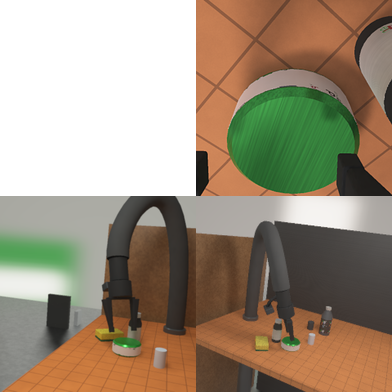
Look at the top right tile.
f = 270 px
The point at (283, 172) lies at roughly 18cm from the camera.
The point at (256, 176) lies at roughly 18cm from the camera.
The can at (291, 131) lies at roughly 17cm from the camera.
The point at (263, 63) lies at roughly 18cm from the camera.
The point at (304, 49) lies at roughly 18cm from the camera.
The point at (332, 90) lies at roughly 17cm from the camera.
